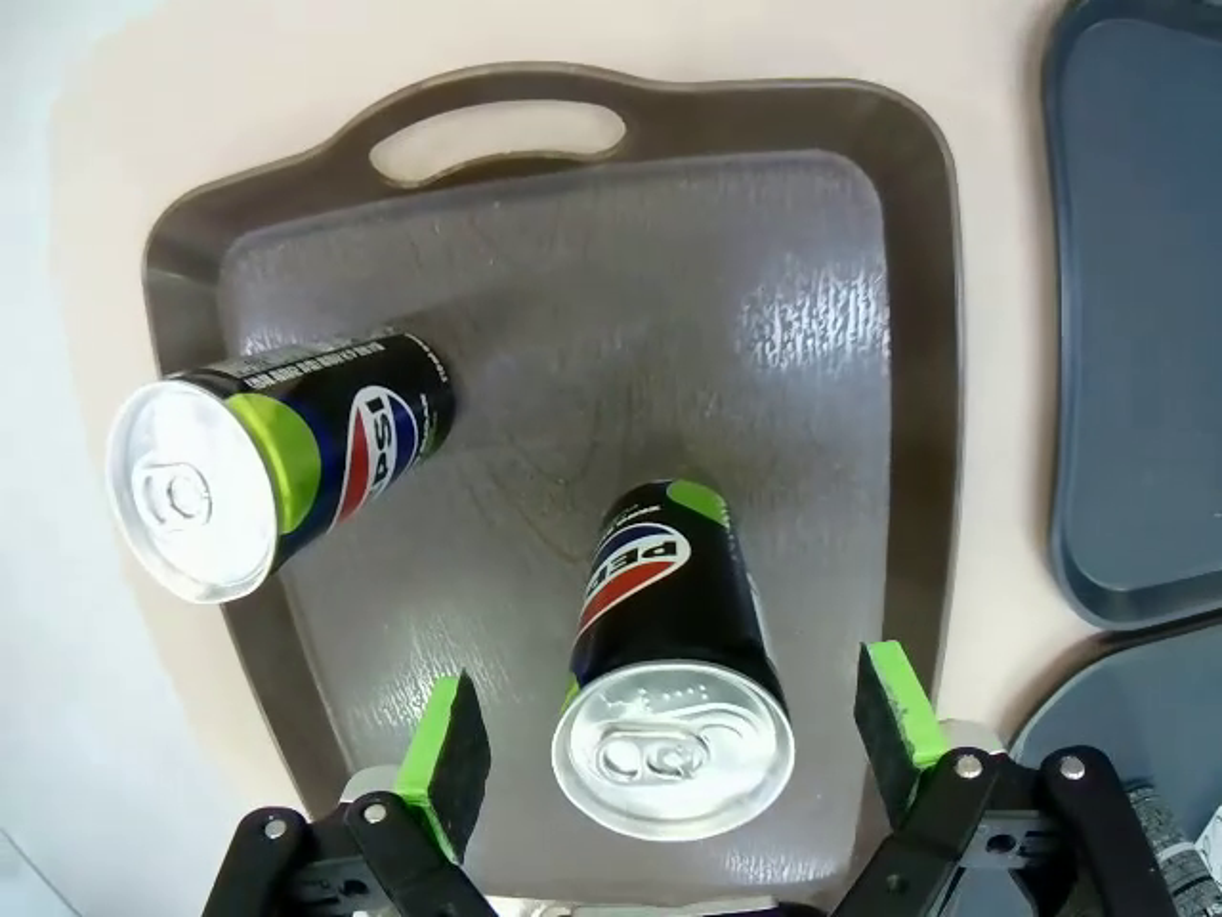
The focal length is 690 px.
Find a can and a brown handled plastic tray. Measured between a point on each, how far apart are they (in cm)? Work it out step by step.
Can: at (673, 744), depth ≈ 13.7 cm
Brown handled plastic tray: at (715, 300), depth ≈ 22.2 cm
Difference in the image plane ≈ 11.5 cm
Depth difference = 22.2 - 13.7 = 8.5 cm
Distance = √(difference in the image plane² + depth difference²) = √(11.5² + 8.5²) = 14.3 cm
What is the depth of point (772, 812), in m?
0.291
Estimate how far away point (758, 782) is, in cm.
14.0
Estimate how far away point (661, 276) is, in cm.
22.1
